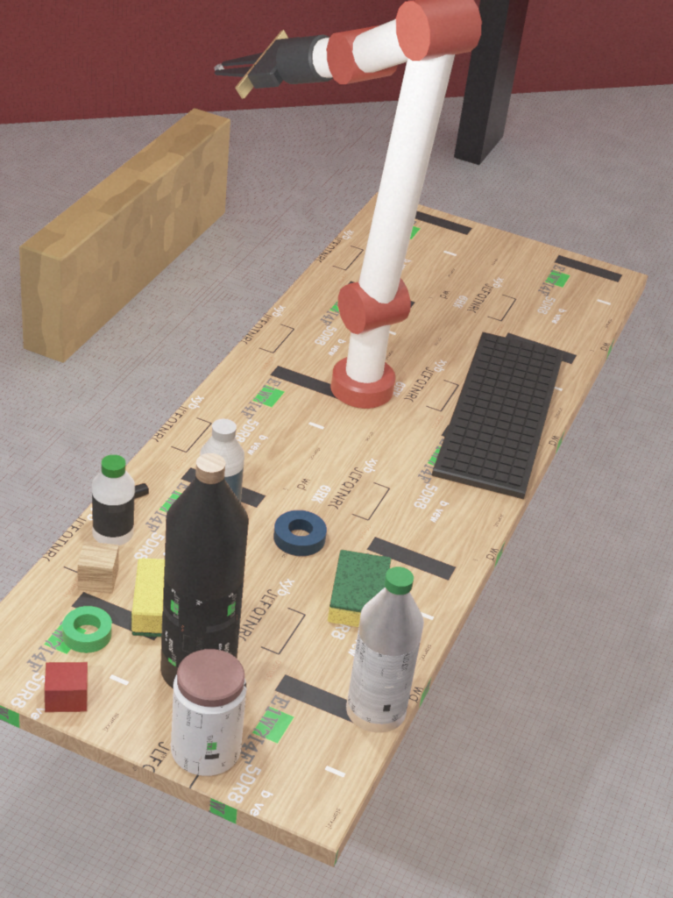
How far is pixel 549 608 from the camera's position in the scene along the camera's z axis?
8.978 feet

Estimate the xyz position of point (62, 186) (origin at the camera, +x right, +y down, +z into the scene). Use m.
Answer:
(-0.700, -0.671, 3.745)

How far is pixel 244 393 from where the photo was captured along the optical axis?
2.114 meters

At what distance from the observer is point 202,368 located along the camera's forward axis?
3204 millimetres

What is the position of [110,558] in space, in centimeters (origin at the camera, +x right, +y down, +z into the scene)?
(-27.2, 13.1, 176.6)

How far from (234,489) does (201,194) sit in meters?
1.825

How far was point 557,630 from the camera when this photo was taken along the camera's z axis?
269.3 centimetres

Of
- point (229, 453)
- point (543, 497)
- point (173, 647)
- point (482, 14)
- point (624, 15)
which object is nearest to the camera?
point (173, 647)

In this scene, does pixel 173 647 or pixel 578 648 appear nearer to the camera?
pixel 173 647

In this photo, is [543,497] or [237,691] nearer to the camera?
[237,691]

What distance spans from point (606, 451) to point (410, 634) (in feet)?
5.404

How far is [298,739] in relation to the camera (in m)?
1.634

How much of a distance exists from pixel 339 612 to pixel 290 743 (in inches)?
7.67

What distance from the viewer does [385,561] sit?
5.987ft

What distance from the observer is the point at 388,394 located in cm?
211.6

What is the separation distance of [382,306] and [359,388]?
13.7 cm

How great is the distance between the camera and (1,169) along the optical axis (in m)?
3.779
